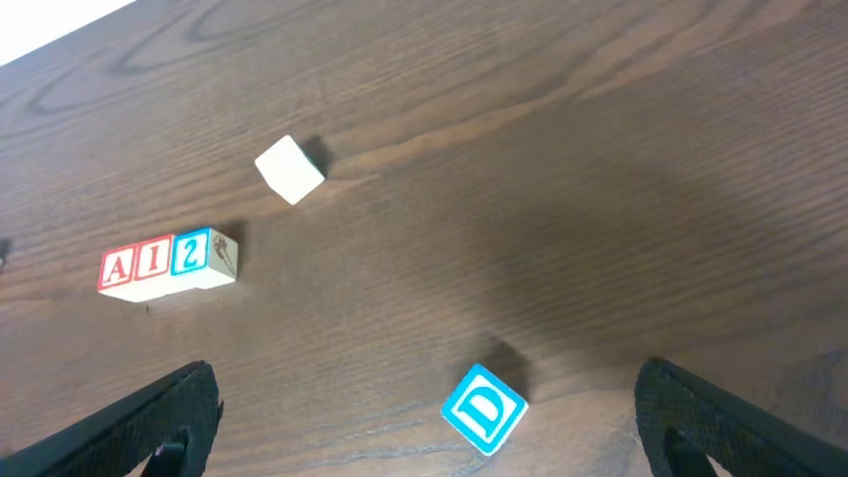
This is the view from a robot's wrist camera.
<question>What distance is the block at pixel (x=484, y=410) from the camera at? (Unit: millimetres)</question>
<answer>Roughly 199 millimetres</answer>
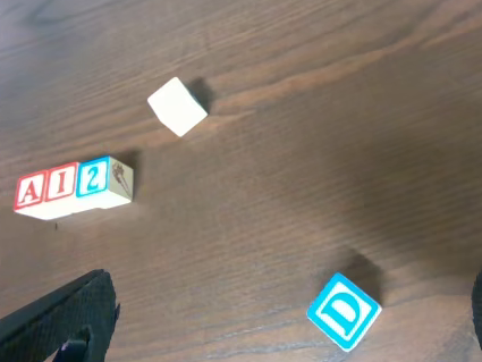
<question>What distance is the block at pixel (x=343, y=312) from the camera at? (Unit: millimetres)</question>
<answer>Roughly 199 millimetres</answer>
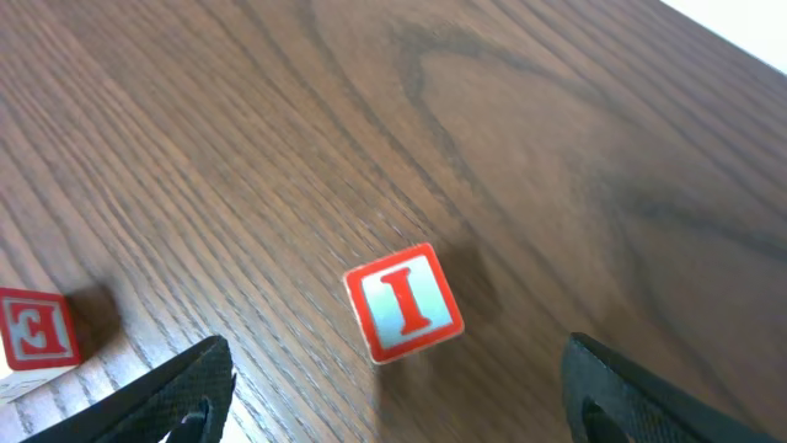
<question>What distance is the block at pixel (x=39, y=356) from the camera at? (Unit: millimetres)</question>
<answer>Roughly 134 millimetres</answer>
